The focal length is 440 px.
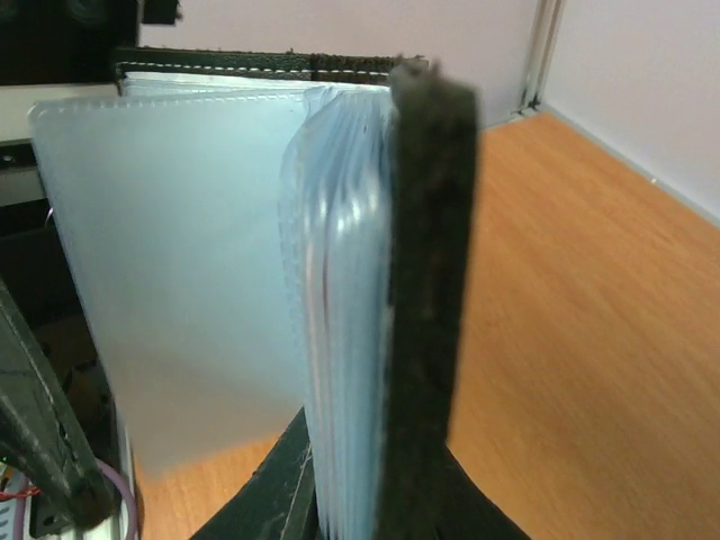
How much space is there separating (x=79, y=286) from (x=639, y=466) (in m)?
0.430

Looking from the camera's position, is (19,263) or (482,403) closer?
(19,263)

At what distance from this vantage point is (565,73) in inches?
28.09

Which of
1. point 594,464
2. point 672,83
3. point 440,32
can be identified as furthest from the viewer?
point 440,32

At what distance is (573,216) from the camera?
22.39 inches

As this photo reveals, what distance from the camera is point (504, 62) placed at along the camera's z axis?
2.388 ft

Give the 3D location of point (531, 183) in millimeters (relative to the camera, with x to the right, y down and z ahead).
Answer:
(245, -116, 617)

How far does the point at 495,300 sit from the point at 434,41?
407 millimetres

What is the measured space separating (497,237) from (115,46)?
497mm

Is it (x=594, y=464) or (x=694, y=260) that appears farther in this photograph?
(x=694, y=260)

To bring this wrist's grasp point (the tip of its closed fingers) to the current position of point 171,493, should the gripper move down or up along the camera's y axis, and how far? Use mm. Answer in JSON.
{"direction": "down", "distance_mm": 163}

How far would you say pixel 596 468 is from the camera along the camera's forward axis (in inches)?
14.55

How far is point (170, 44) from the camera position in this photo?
51.6 centimetres

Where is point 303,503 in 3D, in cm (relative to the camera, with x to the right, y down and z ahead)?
(-0.7, 3.1, 5.7)

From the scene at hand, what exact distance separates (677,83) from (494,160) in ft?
0.777

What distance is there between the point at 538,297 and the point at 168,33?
1.701 ft

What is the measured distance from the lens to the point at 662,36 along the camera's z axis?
548 mm

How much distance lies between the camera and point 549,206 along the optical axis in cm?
58.5

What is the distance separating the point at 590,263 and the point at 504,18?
0.409 m

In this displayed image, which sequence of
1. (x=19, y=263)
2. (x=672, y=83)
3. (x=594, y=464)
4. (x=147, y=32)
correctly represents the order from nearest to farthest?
1. (x=19, y=263)
2. (x=594, y=464)
3. (x=147, y=32)
4. (x=672, y=83)

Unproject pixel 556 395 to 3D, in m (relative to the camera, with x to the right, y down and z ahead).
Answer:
(0.188, 0.121, 0.414)

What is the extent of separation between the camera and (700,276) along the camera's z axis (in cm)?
49.1

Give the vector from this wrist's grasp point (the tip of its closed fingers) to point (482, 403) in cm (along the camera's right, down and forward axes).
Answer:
(11.7, 9.4, 31.9)

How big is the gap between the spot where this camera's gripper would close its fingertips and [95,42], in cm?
12.2

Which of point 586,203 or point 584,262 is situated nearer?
point 584,262

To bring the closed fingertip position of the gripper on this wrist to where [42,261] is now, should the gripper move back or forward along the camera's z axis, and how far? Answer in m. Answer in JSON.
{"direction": "forward", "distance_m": 0.041}

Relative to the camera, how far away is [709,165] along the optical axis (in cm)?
54.6
